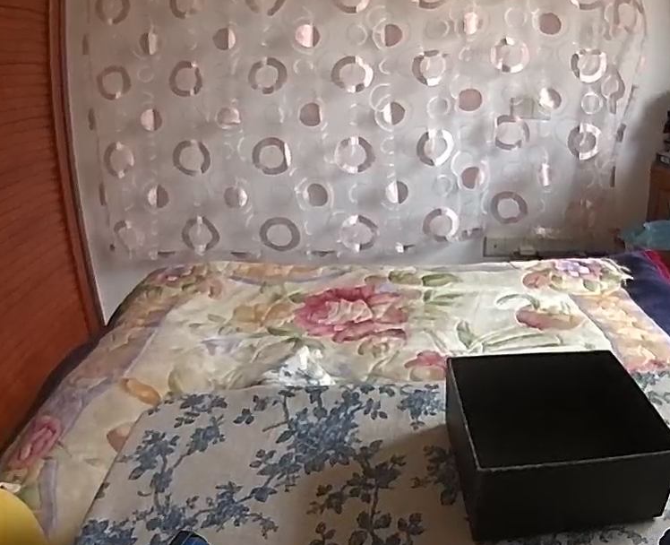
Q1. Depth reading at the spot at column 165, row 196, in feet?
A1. 7.3ft.

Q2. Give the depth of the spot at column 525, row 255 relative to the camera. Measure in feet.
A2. 7.4ft.

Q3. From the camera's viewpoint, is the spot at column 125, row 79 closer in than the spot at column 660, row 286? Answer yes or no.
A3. No.

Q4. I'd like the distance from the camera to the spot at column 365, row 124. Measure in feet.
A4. 7.0ft.

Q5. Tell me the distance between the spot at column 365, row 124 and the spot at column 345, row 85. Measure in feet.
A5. 0.6ft.

